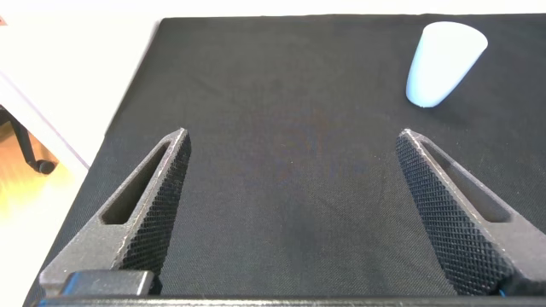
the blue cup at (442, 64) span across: 0.074 m
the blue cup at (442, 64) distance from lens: 0.353 m
